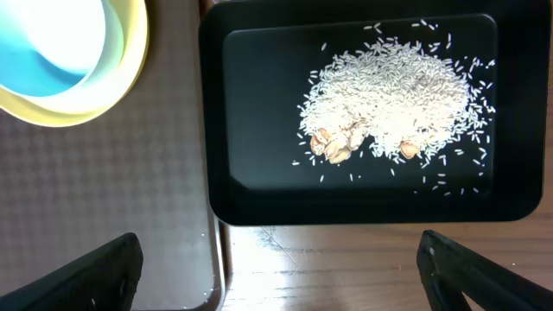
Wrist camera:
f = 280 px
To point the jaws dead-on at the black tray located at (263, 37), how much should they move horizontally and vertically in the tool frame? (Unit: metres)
left: 0.011, then up: 0.062
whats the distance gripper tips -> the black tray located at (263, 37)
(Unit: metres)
0.221
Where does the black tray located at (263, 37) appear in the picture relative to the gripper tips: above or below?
above
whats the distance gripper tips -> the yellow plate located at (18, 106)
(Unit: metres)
0.316
